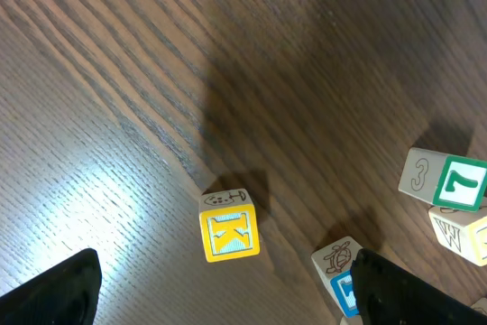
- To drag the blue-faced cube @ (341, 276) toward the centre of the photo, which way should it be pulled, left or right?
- Left
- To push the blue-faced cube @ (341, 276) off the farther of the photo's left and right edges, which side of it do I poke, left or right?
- Right
